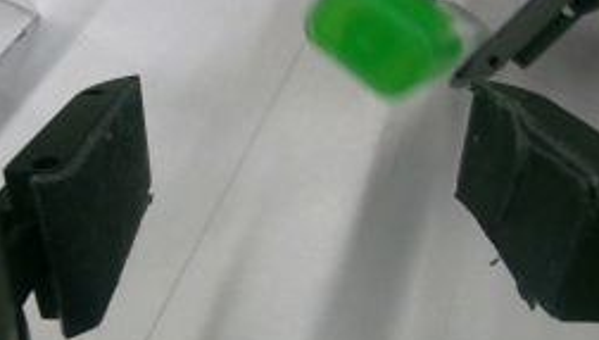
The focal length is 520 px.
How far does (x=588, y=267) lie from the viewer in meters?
0.083

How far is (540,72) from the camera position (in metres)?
0.262

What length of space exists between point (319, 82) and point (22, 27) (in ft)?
0.431

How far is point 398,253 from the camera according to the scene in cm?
19.6

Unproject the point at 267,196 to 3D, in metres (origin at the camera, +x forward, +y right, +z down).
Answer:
(0.198, -0.013, 0.010)

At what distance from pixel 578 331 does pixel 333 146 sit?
0.371ft

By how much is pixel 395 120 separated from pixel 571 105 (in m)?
0.092

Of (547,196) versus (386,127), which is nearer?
(547,196)

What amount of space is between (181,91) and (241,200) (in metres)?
0.056

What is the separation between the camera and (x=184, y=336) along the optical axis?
0.547 ft

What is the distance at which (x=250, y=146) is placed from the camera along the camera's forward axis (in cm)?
20.8

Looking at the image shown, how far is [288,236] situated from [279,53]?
9.0 cm

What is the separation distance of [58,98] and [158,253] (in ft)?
0.258

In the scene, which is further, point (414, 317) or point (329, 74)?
point (329, 74)

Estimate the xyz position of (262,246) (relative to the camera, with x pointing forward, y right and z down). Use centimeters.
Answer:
(18.8, -1.4, 2.8)

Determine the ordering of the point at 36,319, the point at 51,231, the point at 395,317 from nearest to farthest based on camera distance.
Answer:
the point at 51,231 < the point at 36,319 < the point at 395,317

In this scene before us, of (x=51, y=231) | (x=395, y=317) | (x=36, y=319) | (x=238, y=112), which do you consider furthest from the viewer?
(x=238, y=112)

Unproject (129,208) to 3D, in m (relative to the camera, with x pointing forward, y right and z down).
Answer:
(0.101, -0.034, 0.008)

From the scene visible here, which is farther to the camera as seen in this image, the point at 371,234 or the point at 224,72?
the point at 224,72

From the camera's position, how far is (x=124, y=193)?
0.098m

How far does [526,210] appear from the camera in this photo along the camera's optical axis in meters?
0.093

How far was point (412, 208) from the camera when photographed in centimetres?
20.7

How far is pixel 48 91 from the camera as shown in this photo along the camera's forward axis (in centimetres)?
20.3
